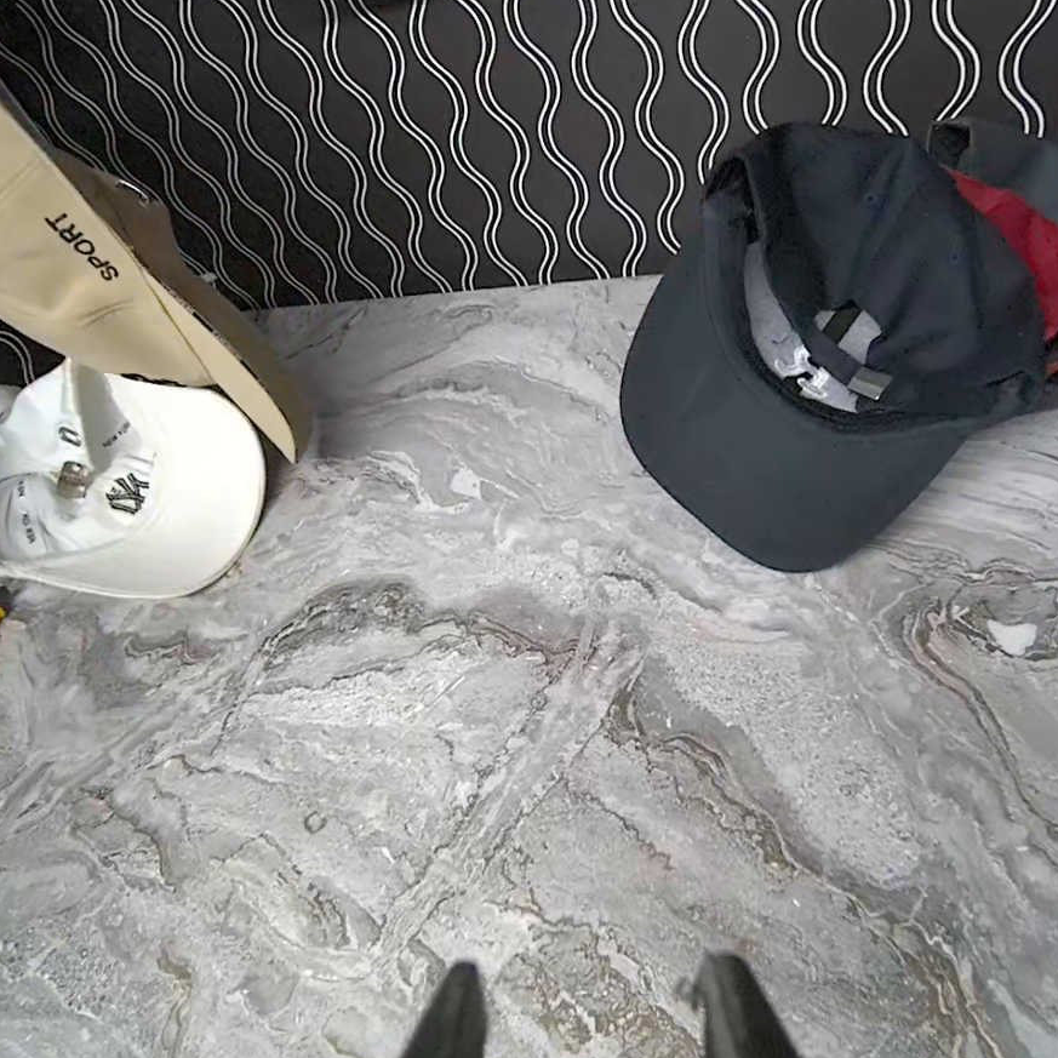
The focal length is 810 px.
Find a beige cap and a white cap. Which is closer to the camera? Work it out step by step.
Beige cap: pixel (59, 246), depth ~ 45.1 cm
White cap: pixel (92, 484), depth ~ 65.5 cm
Comparison: 45.1 < 65.5
Closer: beige cap
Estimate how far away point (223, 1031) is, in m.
0.389
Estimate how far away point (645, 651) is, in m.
0.455
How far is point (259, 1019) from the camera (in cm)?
38.8
